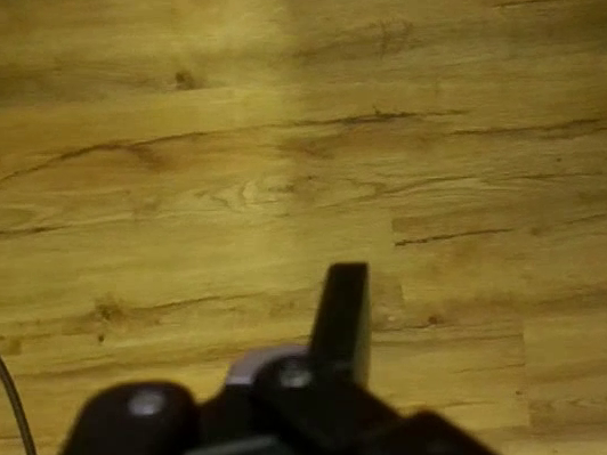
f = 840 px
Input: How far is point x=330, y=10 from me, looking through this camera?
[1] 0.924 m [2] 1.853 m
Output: [1] 0.924 m
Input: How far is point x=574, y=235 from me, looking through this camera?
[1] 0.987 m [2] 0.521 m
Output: [1] 0.987 m
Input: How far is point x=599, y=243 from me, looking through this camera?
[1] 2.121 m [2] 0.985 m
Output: [2] 0.985 m
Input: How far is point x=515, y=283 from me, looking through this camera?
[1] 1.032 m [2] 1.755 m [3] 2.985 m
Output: [1] 1.032 m
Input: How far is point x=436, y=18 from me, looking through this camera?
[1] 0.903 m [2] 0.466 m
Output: [1] 0.903 m
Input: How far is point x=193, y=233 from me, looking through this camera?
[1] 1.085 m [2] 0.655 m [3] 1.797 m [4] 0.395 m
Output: [1] 1.085 m
